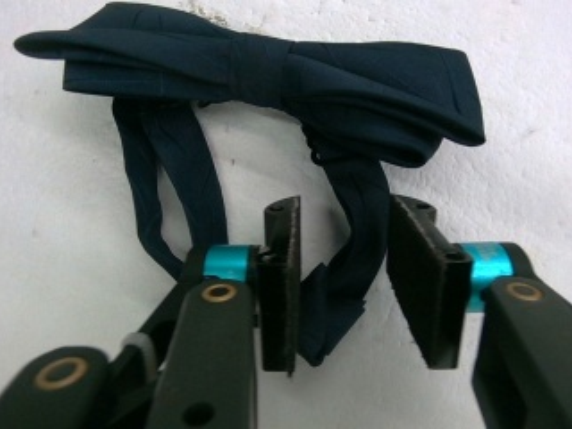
Depth of the surface at (67, 36) from the viewer in meters? Tell me briefly.

Close to 0.094 m.

Less than 0.076 m from the camera: is that where the surface at (358, 54) is? Answer yes or no.

no

Would the surface at (93, 206) be more than 0.069 m from the camera in this shot? Answer yes or no.

yes

